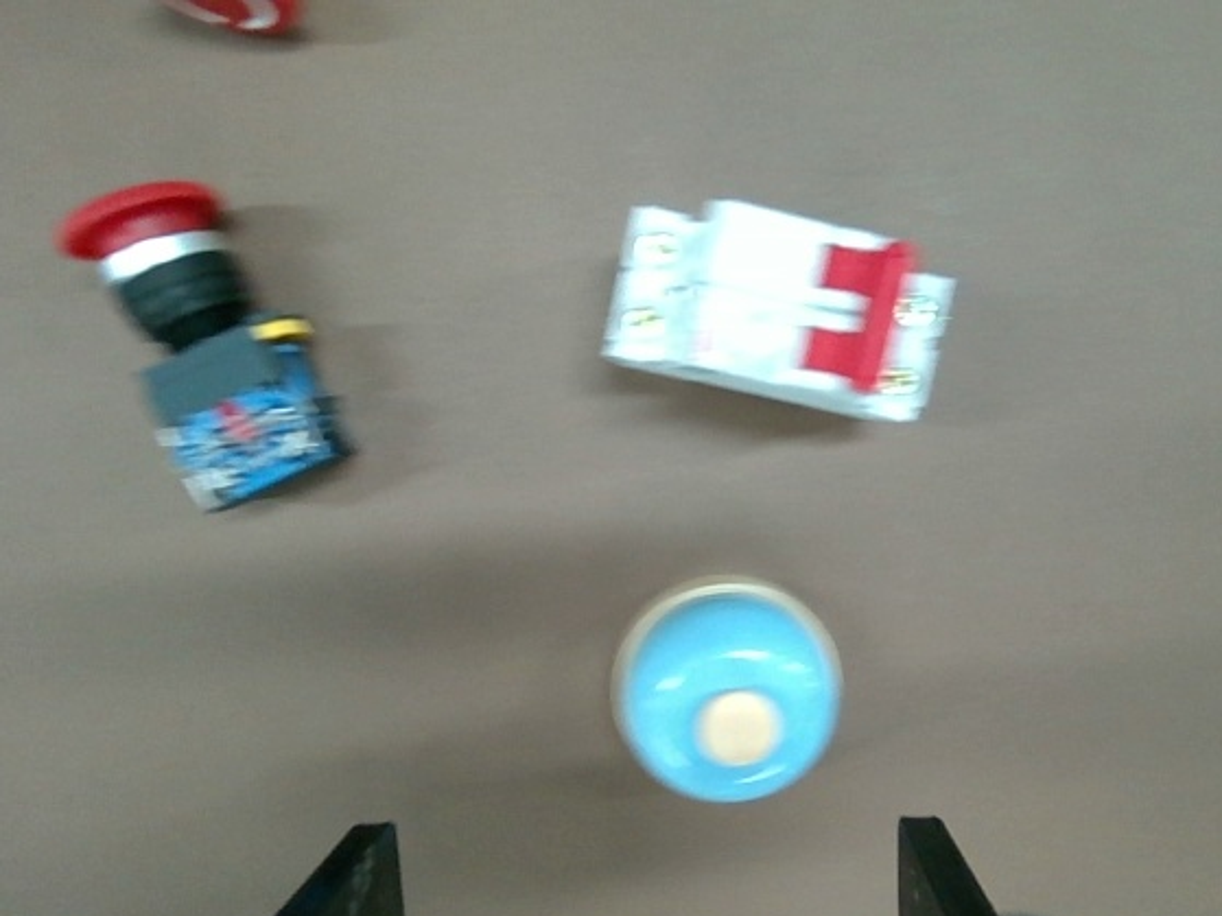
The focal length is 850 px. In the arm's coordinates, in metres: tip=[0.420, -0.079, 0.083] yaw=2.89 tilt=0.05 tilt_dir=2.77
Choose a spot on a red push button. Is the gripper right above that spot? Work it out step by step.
Red push button: pixel (195, 326)
Where the gripper would land: (649, 724)
Gap right in the picture ≈ -0.111 m
Gap up in the picture ≈ 0.106 m
Picture right, in the arm's axes = (cos(yaw), sin(yaw)) = (cos(2.89), sin(2.89)) = (-0.969, 0.249)
Picture up, in the arm's axes = (-sin(yaw), cos(yaw)) = (-0.249, -0.969)
Move = gap right * picture right + gap up * picture up = -0.111 * (-0.969, 0.249) + 0.106 * (-0.249, -0.969) = (0.081, -0.130) m
Goal = tip + move = (0.420, -0.079) + (0.081, -0.130) = (0.501, -0.209) m
Length of the move = sqrt(0.081^2 + (-0.130)^2) = 0.153 m
Lined up (within 0.02 m)? 0.153 >= 0.02, so no
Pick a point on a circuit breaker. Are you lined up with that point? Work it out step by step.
Circuit breaker: pixel (781, 309)
Where the gripper would land: (649, 724)
Gap right in the picture ≈ 0.030 m
Gap up in the picture ≈ 0.104 m
Picture right, in the arm's axes = (cos(yaw), sin(yaw)) = (cos(2.89), sin(2.89)) = (-0.969, 0.249)
Picture up, in the arm's axes = (-sin(yaw), cos(yaw)) = (-0.249, -0.969)
Move = gap right * picture right + gap up * picture up = 0.030 * (-0.969, 0.249) + 0.104 * (-0.249, -0.969) = (-0.055, -0.093) m
Goal = tip + move = (0.420, -0.079) + (-0.055, -0.093) = (0.365, -0.172) m
Length of the move = sqrt((-0.055)^2 + (-0.093)^2) = 0.108 m
Lined up (within 0.02 m)? 0.108 >= 0.02, so no
